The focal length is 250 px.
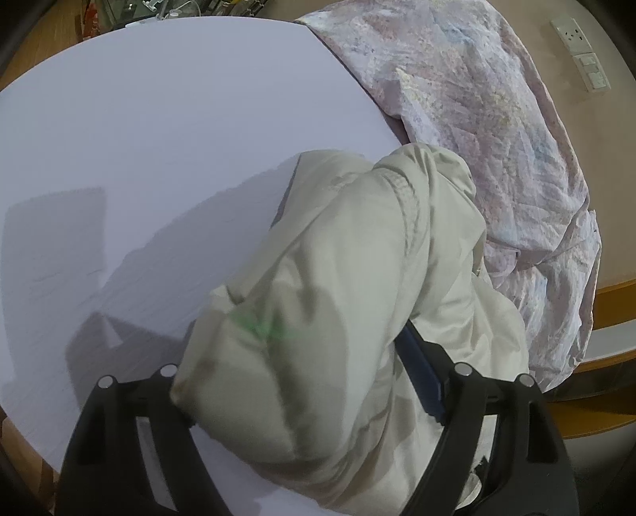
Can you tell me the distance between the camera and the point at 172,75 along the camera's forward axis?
12.3cm

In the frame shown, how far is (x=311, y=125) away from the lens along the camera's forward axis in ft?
0.653

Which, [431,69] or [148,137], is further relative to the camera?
[431,69]

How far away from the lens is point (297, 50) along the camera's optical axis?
213mm

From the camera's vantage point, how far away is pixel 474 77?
0.222m

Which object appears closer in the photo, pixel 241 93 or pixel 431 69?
pixel 241 93

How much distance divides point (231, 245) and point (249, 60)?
0.183m

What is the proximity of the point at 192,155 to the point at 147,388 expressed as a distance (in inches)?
5.18

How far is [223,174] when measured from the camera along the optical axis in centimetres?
14.2

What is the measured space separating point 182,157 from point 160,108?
47 mm

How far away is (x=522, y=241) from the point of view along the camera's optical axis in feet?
1.059

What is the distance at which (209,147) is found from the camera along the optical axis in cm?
13.8

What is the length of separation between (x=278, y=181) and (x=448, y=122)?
0.284 metres

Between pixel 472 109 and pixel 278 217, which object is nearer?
pixel 278 217

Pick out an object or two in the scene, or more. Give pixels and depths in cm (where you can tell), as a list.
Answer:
- flat lavender sheet (159, 139): 11.7 cm
- jacket (338, 278)

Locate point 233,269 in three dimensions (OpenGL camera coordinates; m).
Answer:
(-0.049, -0.006, -0.137)

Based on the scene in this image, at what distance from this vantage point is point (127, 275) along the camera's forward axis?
99mm

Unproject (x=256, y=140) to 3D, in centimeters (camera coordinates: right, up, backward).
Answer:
(-4.5, 8.8, -16.1)
